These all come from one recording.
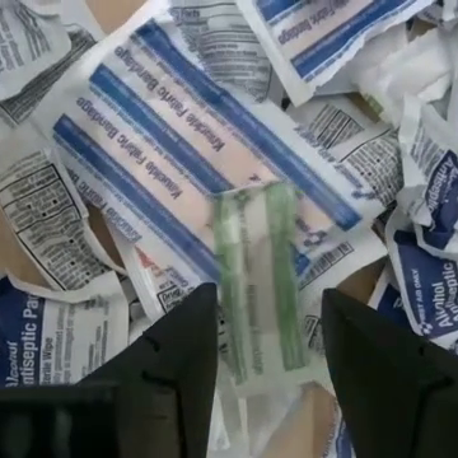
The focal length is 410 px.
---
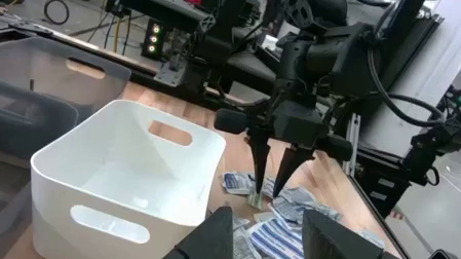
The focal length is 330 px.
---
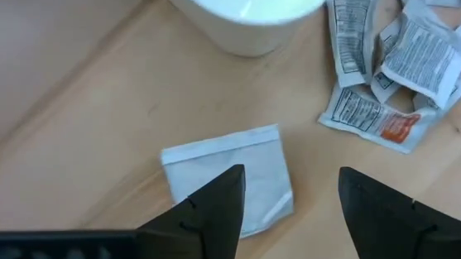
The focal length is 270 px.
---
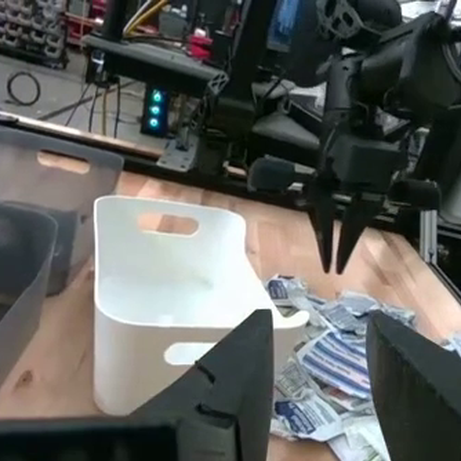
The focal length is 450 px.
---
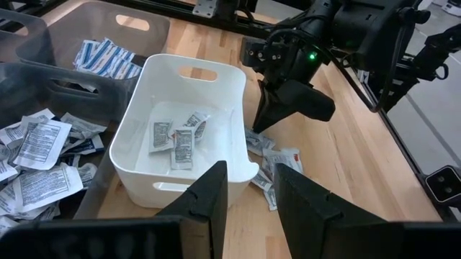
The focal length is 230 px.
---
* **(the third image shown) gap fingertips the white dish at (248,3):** 2.7 inches
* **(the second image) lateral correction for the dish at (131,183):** left
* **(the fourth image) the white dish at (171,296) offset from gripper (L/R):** left by 4.7 inches
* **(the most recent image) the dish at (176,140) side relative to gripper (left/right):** left
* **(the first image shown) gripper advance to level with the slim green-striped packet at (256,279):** 0.4 inches
